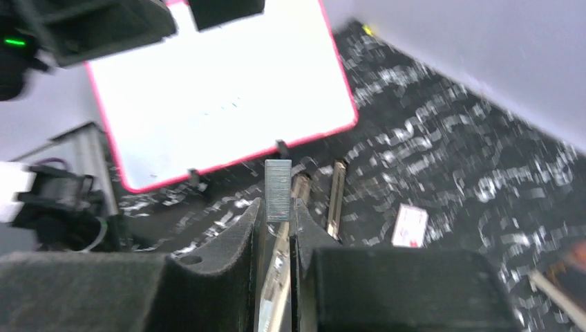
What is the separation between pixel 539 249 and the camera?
406mm

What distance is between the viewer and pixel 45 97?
0.606 m

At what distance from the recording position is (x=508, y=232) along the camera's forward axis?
1.396 feet

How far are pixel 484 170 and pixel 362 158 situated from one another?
0.658 feet

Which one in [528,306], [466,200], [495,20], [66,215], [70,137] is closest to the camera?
[528,306]

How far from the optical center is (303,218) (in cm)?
11.2

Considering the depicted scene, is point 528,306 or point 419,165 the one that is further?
point 419,165

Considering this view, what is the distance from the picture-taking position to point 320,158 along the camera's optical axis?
1.804 feet

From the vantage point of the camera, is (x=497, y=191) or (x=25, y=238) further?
(x=25, y=238)

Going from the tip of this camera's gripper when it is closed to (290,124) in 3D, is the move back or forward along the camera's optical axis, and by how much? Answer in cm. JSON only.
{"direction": "forward", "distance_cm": 36.9}

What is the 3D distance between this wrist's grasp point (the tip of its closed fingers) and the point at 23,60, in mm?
261

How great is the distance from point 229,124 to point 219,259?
460 millimetres

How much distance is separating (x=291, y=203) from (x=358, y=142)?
445 millimetres

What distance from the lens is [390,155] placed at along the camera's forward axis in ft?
1.758

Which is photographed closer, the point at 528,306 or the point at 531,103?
the point at 528,306

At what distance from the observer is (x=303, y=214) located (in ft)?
0.389

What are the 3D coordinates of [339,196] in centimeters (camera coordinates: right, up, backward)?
(7.6, -4.4, -49.3)

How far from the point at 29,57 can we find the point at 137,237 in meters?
0.319

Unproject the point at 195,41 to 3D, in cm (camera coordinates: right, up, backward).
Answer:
(-17.0, 22.0, -51.7)

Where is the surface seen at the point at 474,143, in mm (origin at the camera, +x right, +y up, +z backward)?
(323, 46, -532)

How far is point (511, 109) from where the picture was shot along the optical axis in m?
0.570

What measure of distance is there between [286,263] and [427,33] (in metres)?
0.599

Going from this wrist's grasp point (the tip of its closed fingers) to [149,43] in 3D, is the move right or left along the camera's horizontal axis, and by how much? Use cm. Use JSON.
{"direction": "left", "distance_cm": 6.9}

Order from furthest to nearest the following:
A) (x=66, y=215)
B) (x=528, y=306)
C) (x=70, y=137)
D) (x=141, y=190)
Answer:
(x=70, y=137)
(x=141, y=190)
(x=66, y=215)
(x=528, y=306)

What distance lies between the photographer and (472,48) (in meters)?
0.599

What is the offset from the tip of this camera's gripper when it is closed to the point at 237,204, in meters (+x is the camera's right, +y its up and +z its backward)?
(-0.087, -0.042, -0.360)

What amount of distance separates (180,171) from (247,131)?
13.1 cm
